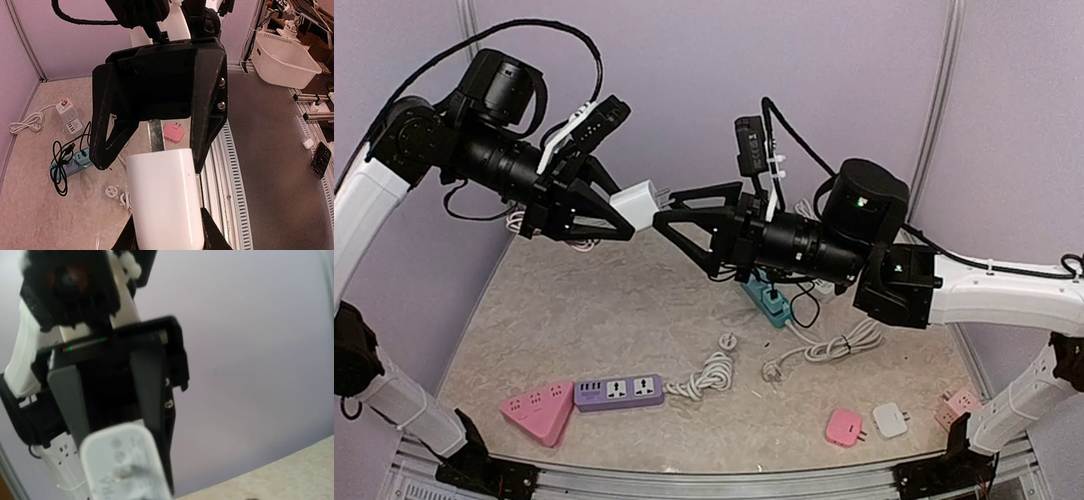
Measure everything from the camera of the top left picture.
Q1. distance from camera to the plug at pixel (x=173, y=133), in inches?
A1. 23.2 inches

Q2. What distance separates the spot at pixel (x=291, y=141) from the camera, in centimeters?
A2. 58.7 centimeters

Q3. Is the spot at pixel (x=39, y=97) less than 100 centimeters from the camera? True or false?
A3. True

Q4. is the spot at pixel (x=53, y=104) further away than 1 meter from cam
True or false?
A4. False

